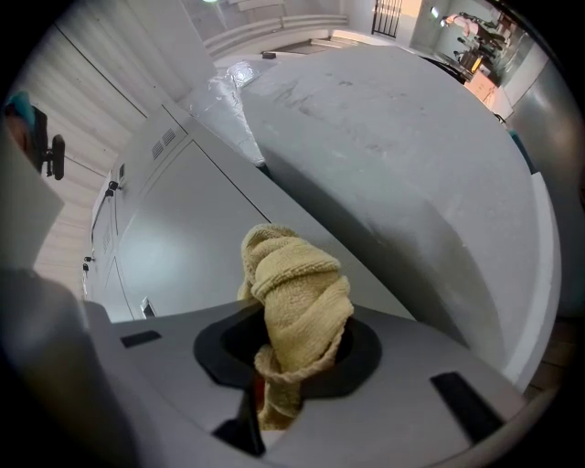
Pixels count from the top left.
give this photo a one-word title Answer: gripper
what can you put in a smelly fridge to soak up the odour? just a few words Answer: an open box of baking soda
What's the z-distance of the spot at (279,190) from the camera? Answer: around 0.136 metres
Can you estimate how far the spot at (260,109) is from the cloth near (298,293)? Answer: around 0.162 metres
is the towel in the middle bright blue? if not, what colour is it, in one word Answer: yellow
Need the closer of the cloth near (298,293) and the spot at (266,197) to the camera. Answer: the cloth near (298,293)
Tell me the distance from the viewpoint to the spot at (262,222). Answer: around 0.132 metres
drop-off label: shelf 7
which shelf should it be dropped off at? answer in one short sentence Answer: it should go on shelf 7.
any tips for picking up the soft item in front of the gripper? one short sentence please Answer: pinch a thick fold firmly and lift slowly so it doesn't slip out.
